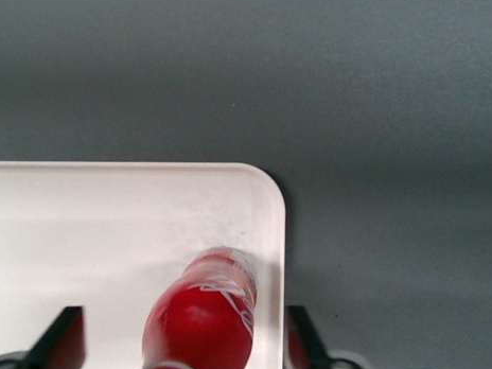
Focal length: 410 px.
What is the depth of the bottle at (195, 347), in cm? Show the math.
Actual size ≈ 4.7 cm
Edge pixels: (145, 332), (245, 363)
Size in the image = √((245 - 145)² + (363 - 332)²) = 105 px
Distance from the camera = focal length × actual size / size in the image = 410 × 4.7 / 105 = 18.4 cm
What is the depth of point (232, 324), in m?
0.182
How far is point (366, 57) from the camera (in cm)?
29.6
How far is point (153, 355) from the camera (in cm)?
17.0
